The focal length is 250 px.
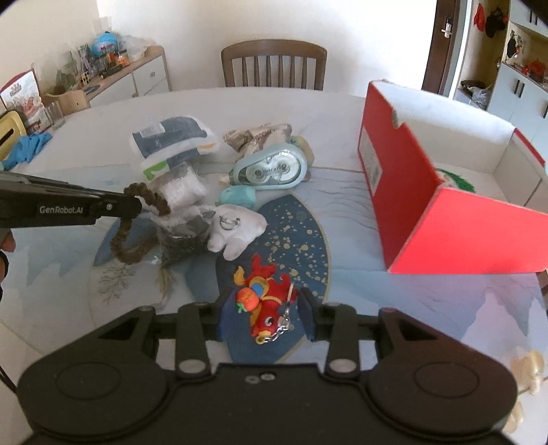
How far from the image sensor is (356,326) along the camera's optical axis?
0.08 meters

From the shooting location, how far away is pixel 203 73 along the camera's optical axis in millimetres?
1054

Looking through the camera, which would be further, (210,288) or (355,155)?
(355,155)

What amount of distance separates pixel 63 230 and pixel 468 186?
1.880 ft

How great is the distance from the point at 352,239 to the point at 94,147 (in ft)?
1.59

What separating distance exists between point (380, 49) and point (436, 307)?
3.902 ft

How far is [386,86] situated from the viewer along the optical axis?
0.845 feet

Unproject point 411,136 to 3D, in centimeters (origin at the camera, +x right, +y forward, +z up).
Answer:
(11.4, 17.0, 7.8)

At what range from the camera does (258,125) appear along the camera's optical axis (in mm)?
391

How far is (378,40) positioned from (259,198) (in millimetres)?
1120

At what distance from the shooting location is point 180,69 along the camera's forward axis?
3.383ft

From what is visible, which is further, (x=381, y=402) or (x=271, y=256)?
(x=271, y=256)

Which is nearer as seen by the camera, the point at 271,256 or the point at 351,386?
the point at 351,386

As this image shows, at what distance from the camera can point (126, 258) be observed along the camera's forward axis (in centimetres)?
20.0

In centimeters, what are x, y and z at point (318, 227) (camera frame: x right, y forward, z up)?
(5.1, 25.4, 0.5)

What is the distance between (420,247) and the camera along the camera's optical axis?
0.18 metres

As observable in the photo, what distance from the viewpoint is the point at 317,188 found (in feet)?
0.95

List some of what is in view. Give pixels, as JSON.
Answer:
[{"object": "metal chain", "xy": [283, 325]}, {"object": "ring", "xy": [224, 224]}]
